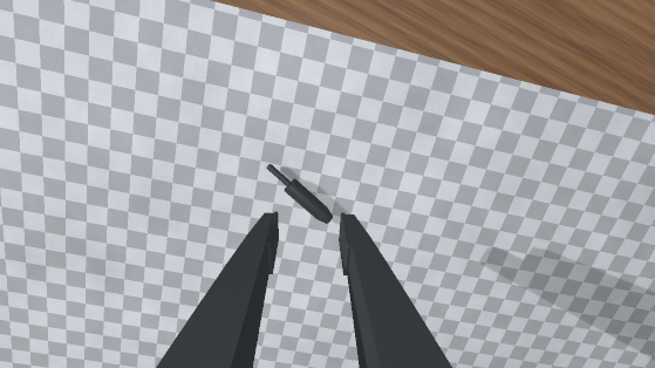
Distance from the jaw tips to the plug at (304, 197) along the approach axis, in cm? 5.4 cm.
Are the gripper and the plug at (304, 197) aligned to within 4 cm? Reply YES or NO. YES.
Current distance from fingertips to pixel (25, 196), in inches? 7.6 in.
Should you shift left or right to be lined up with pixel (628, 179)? Right.
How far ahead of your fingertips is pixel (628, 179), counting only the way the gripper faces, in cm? 7.0 cm.
